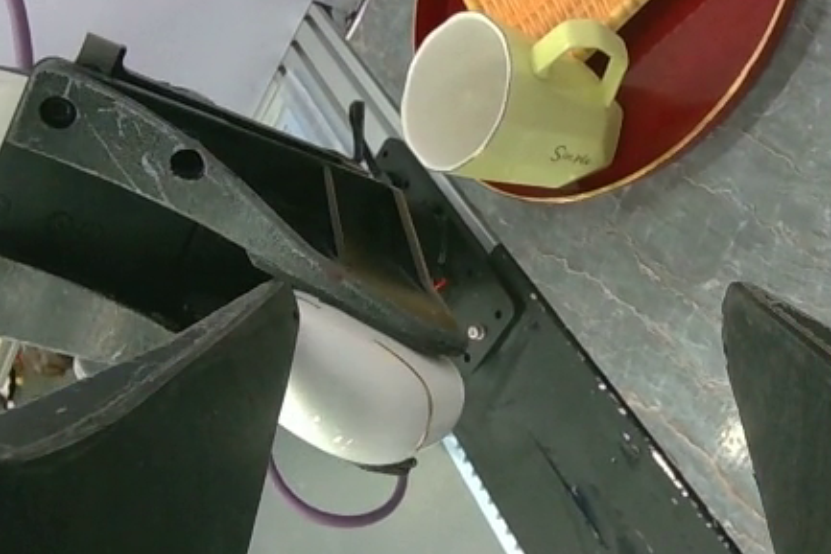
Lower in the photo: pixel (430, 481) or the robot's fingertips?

Pixel (430, 481).

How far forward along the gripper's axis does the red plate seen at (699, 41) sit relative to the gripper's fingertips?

257 mm.

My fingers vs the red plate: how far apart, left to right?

Right by 105 mm.

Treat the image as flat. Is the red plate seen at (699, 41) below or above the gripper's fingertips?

Above.

